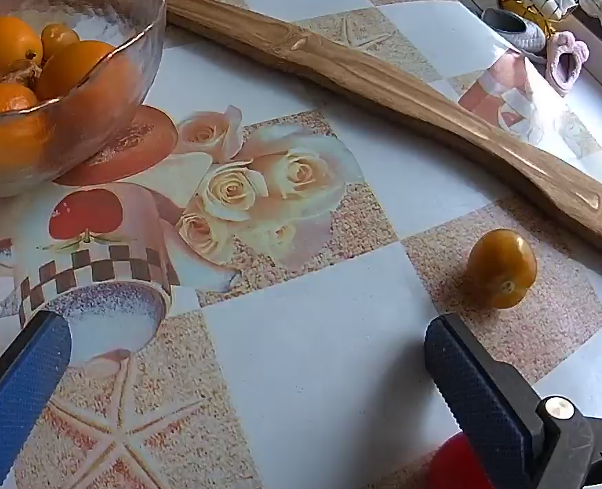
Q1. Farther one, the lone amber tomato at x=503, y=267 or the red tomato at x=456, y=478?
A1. lone amber tomato

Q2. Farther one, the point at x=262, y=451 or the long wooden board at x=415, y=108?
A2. long wooden board at x=415, y=108

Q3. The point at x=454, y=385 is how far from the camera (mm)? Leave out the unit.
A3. 98

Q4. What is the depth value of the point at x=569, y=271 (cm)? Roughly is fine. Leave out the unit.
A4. 14

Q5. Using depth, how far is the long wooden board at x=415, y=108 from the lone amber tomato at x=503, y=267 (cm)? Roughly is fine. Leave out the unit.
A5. 7

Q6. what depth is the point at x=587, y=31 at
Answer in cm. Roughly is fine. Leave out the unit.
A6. 112

